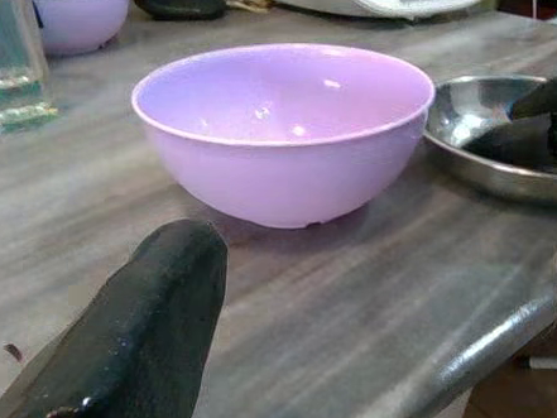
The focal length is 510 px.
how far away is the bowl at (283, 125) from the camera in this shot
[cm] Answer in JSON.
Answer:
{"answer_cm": 30.5}
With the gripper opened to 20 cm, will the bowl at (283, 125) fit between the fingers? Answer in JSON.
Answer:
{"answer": true}
